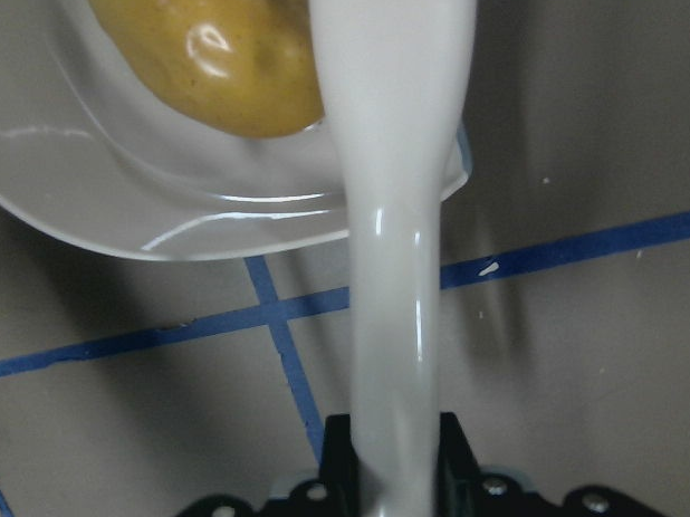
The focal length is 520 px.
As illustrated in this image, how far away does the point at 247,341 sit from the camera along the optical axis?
245mm

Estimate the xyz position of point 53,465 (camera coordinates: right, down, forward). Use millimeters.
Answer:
(-174, 124, 310)

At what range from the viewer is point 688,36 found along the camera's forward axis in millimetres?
163

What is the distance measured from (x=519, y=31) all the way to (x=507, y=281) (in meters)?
0.09

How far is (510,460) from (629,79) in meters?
0.16

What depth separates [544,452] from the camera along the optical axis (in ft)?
0.72

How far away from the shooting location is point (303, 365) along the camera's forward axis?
0.789ft

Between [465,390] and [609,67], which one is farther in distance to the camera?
[465,390]

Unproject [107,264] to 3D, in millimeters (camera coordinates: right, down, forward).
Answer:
(-115, 3, 253)

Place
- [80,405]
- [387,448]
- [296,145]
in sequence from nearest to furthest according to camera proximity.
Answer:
[387,448], [296,145], [80,405]

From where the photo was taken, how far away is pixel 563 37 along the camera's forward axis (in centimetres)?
17.3

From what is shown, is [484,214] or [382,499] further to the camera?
[484,214]

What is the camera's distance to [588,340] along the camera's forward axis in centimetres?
20.0

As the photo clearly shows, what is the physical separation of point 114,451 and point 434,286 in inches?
9.71

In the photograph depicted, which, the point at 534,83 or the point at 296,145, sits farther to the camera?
the point at 296,145

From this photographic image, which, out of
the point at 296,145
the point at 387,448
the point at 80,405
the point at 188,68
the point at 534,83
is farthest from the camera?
the point at 80,405

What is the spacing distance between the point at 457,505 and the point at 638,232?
0.12 meters

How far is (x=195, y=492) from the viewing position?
284 millimetres

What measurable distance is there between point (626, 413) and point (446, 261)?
94 mm

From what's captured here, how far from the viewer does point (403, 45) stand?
116mm

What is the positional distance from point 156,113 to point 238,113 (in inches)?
2.79

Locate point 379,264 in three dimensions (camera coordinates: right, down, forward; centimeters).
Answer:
(0.8, 0.1, 12.3)

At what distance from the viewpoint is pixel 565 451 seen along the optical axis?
217 millimetres
